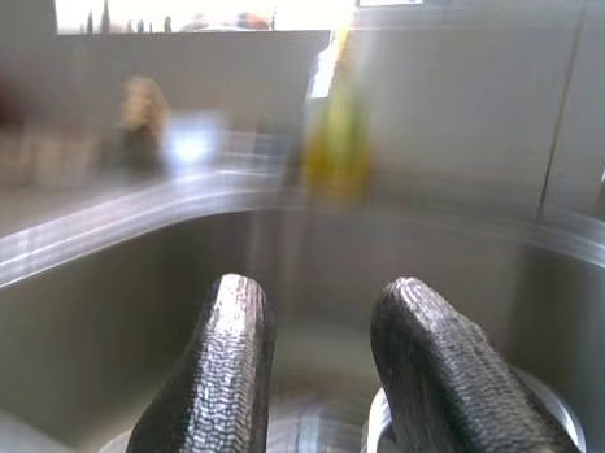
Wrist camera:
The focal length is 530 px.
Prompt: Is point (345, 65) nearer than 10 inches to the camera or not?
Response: No.

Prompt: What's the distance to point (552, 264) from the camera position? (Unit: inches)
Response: ~19.0 inches.

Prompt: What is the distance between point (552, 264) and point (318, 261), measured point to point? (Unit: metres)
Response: ~0.237 metres.

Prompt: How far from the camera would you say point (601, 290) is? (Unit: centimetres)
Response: ~44.2 centimetres.

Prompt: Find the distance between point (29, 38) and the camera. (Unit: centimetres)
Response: ~84.7 centimetres.

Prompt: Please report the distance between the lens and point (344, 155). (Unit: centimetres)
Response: ~56.6 centimetres.

